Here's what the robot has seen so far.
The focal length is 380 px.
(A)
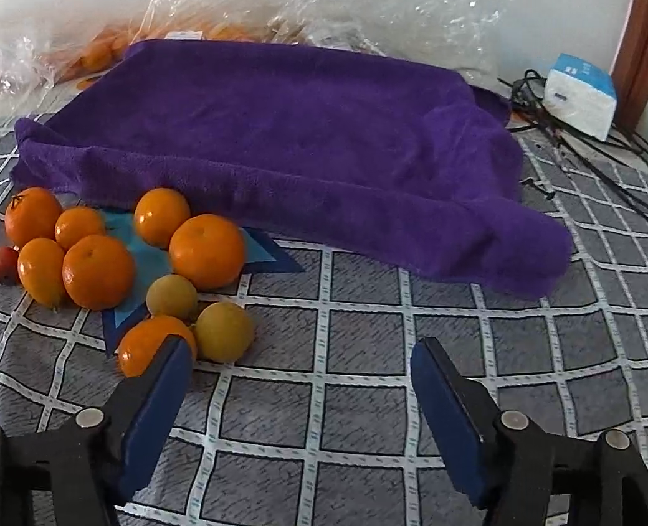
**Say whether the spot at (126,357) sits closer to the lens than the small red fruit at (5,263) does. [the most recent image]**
Yes

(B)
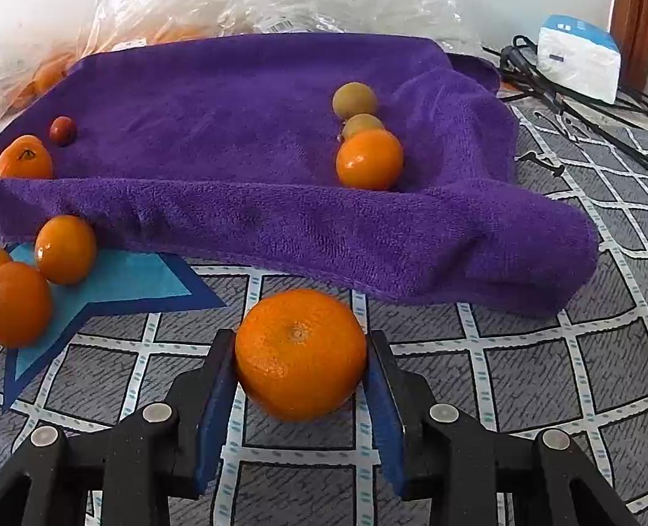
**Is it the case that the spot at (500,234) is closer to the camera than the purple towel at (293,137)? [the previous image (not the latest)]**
Yes

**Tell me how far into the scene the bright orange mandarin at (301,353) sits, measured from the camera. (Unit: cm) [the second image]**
Its depth is about 10.2 centimetres.

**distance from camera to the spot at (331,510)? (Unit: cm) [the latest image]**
I'd say 10.0 centimetres.

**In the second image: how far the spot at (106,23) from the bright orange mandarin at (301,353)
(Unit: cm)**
They're about 44.6 centimetres apart.

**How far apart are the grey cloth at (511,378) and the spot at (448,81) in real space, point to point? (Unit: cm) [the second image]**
Somewhere around 16.8 centimetres.

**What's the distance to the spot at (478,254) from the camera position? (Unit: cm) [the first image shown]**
I'd say 19.5 centimetres.

